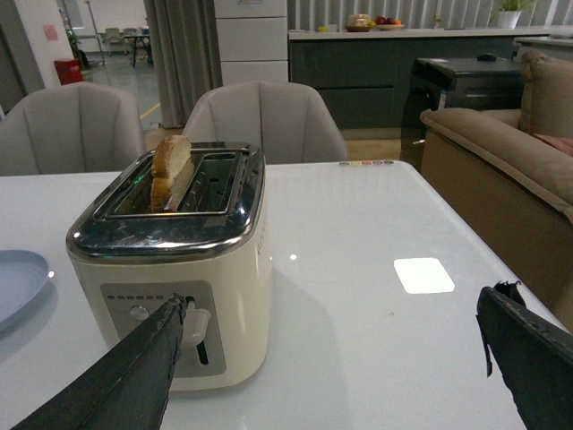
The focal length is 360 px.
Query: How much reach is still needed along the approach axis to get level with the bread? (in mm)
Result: 248
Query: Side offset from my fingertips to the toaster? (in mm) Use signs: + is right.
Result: -72
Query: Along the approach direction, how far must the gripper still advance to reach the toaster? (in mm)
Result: 136
